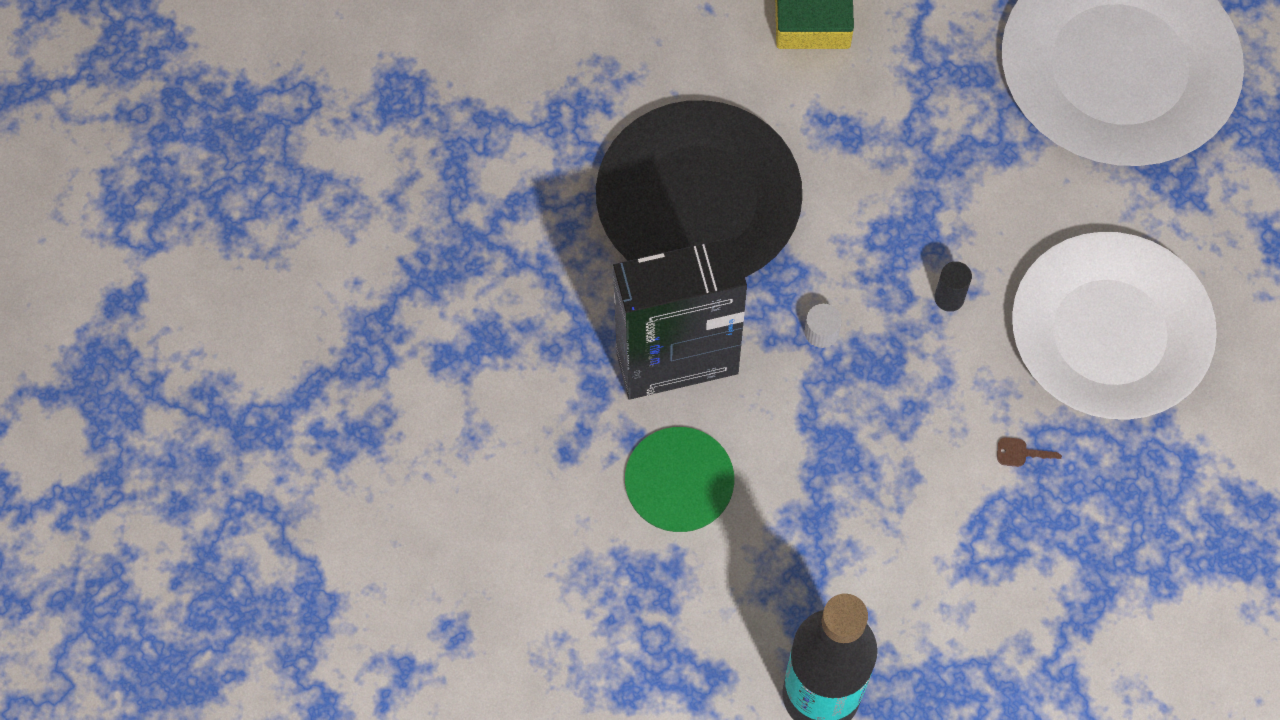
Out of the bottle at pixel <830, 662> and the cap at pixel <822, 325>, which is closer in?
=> The bottle
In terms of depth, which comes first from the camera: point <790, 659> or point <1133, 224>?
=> Point <790, 659>
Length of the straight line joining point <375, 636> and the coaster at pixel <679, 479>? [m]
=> 0.27 m
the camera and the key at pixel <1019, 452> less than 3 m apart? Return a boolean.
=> True
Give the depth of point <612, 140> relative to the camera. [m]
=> 1.87 m
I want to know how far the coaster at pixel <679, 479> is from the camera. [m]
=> 1.76 m
